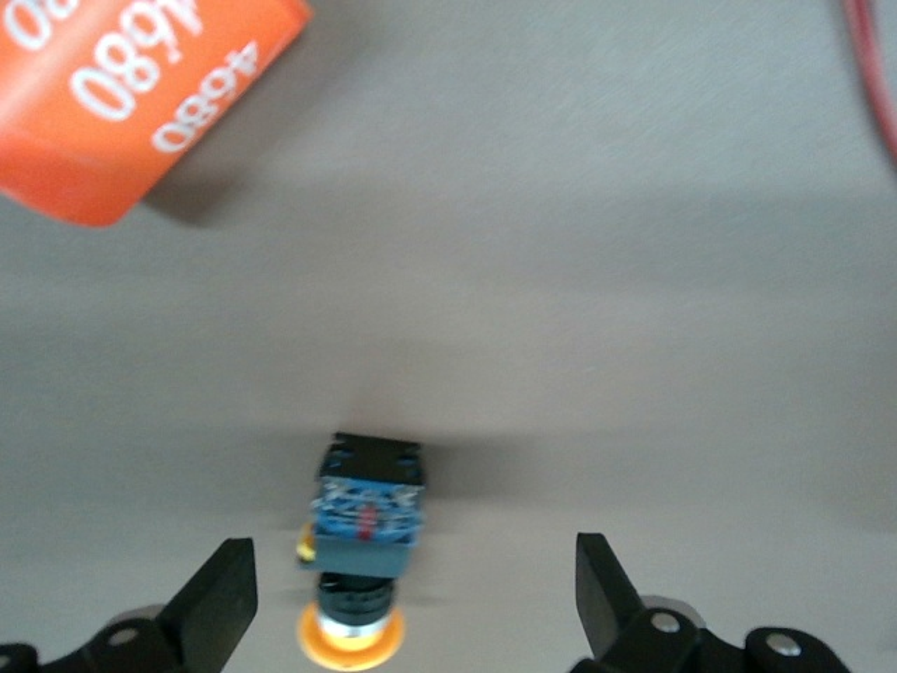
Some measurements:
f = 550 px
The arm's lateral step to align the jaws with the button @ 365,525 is 1.9 cm left.
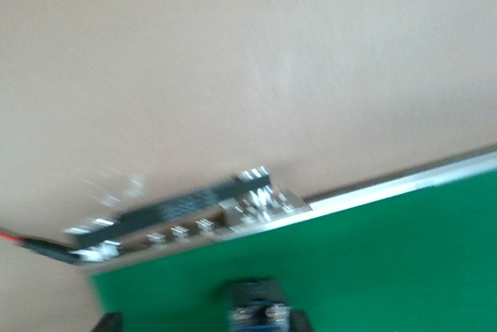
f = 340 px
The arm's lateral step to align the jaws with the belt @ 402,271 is 11.5 cm right.
